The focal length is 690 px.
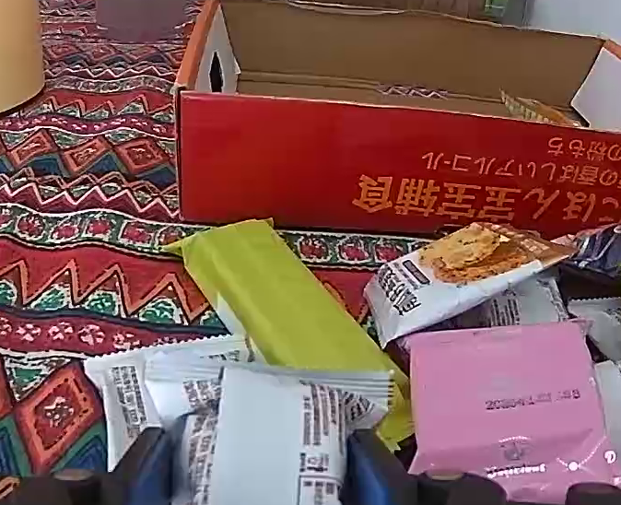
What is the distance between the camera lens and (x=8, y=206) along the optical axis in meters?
0.33

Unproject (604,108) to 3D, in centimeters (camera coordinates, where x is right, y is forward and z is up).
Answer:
(23.8, 51.2, 11.7)

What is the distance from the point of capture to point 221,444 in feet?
0.42

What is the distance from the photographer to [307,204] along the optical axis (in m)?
0.34

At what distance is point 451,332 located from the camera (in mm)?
242

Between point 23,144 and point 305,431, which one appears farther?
point 23,144

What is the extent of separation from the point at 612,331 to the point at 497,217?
0.10 meters

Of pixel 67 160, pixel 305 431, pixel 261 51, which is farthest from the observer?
pixel 261 51

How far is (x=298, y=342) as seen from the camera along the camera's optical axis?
0.25m

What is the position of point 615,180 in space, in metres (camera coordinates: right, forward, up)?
(0.165, 0.344, 0.040)

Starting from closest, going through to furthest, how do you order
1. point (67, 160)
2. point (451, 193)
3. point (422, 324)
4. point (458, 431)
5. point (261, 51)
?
1. point (458, 431)
2. point (422, 324)
3. point (451, 193)
4. point (67, 160)
5. point (261, 51)

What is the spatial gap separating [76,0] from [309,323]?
0.65 metres

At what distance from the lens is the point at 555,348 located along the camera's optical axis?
0.22 m

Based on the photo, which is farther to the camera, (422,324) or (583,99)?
(583,99)

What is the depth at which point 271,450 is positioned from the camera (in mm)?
129

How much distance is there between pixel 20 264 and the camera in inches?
11.87

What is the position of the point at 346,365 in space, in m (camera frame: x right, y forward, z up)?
(0.013, 0.238, -0.039)

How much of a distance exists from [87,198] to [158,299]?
0.09 meters

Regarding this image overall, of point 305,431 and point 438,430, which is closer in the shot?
point 305,431

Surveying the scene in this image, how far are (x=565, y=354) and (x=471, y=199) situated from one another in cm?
14.0

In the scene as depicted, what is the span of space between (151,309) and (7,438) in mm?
88

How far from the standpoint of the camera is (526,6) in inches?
84.52

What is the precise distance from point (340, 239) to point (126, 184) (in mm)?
121
